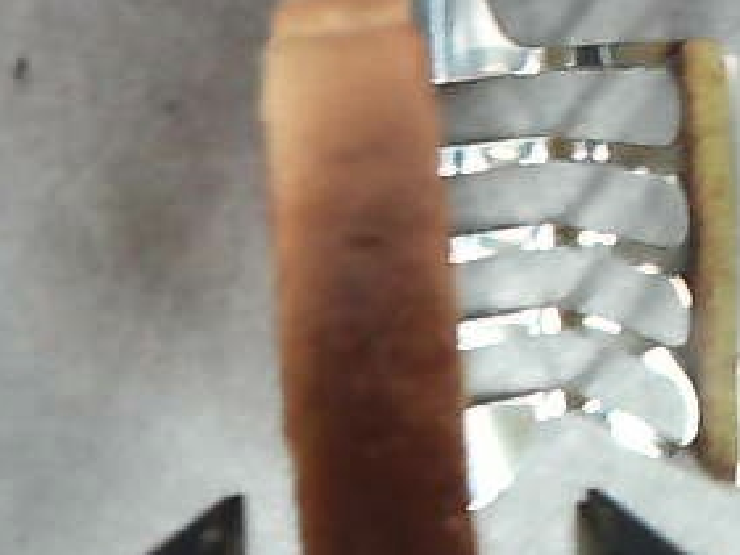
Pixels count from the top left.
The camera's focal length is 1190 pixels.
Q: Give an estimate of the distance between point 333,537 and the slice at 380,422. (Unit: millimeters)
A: The segment joining point 333,537 and the slice at 380,422 has a length of 12 millimeters.
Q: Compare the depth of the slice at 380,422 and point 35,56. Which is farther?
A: Of the slice at 380,422 and point 35,56, the one sitting further away is point 35,56.
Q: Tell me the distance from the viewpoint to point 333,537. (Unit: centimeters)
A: Point 333,537 appears at a camera distance of 11.2 centimeters.
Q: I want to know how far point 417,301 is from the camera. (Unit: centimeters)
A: Point 417,301 has a depth from the camera of 10.8 centimeters.
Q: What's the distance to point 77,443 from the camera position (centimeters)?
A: Seen from the camera, point 77,443 lies at a depth of 25.1 centimeters.
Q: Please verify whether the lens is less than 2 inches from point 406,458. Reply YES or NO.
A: NO.
